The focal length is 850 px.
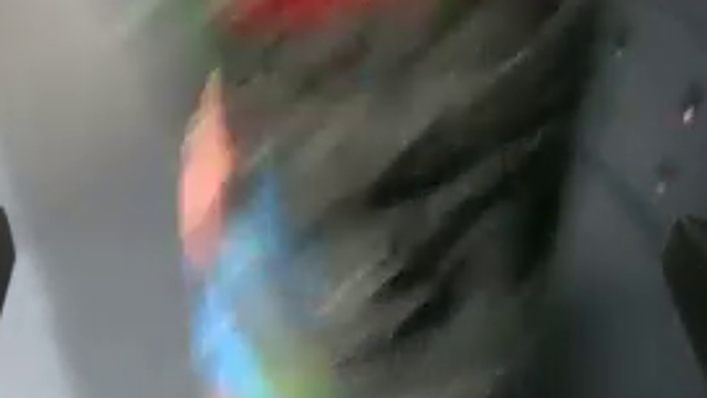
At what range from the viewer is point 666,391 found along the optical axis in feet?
0.717

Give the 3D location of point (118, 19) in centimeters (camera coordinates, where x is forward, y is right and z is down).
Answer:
(32.6, -9.1, -6.9)

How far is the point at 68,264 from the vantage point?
25.0 centimetres

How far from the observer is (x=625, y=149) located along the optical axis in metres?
0.228

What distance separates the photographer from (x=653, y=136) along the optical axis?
21.6 centimetres

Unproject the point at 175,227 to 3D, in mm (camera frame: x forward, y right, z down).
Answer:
(258, -55, 9)

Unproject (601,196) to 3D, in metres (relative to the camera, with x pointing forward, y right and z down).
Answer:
(0.243, 0.069, 0.000)

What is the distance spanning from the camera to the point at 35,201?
0.266 metres

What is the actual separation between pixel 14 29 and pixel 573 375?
9.53 inches

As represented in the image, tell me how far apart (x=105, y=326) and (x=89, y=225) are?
1.55 inches

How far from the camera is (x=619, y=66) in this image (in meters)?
0.220

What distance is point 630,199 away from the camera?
0.232 metres

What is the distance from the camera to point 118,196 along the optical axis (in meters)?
0.267

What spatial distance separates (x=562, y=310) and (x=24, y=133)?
18.6 centimetres

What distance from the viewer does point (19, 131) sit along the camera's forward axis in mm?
288
